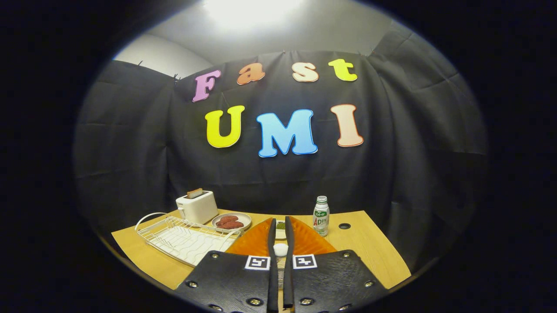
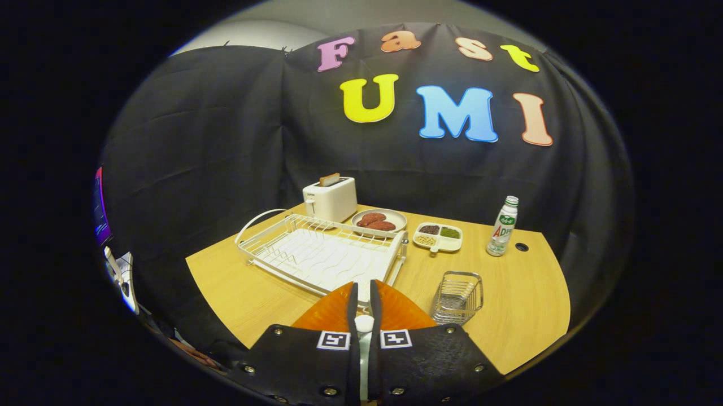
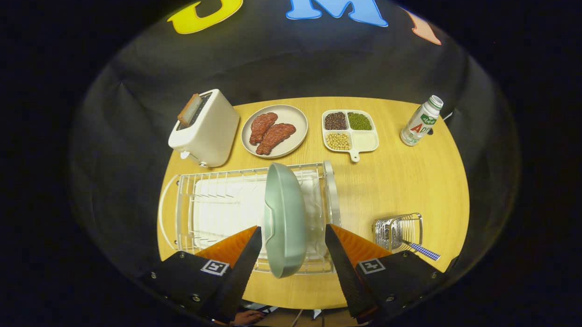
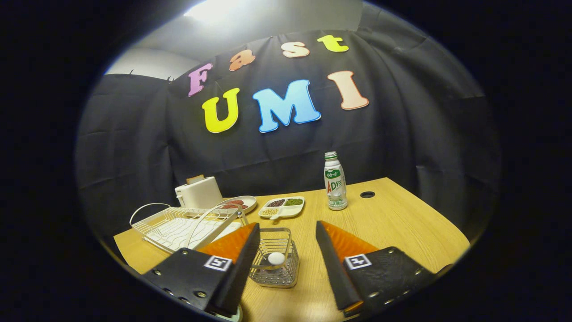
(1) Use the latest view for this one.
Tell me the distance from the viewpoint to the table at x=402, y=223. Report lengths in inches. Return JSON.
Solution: {"result_in": 9.6}
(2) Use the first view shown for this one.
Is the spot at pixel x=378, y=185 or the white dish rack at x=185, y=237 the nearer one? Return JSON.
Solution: {"result": "white dish rack at x=185, y=237"}
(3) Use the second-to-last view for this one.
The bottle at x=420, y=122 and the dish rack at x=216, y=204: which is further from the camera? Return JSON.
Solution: {"result": "dish rack"}
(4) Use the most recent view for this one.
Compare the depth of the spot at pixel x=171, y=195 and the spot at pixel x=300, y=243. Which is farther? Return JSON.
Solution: {"result": "spot at pixel x=171, y=195"}
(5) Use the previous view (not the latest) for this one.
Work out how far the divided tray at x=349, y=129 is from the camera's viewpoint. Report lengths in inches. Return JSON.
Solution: {"result_in": 15.7}
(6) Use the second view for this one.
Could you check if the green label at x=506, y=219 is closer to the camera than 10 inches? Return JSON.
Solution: {"result": false}
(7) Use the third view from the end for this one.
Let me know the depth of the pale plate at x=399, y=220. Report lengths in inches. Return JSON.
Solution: {"result_in": 27.2}
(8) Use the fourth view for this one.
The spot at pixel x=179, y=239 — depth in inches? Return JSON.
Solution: {"result_in": 11.9}
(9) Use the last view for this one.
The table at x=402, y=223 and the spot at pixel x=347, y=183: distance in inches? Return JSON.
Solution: {"result_in": 19.8}
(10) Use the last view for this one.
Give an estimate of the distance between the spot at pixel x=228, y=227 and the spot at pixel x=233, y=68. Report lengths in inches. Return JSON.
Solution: {"result_in": 44.1}
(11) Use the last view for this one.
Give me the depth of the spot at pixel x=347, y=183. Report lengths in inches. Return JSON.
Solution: {"result_in": 29.2}
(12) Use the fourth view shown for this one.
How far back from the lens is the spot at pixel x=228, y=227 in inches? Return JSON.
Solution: {"result_in": 15.1}
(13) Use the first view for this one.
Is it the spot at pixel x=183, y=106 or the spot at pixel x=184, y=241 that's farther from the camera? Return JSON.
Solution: {"result": "spot at pixel x=183, y=106"}
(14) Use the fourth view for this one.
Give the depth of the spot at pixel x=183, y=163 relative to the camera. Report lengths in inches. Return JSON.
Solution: {"result_in": 34.2}
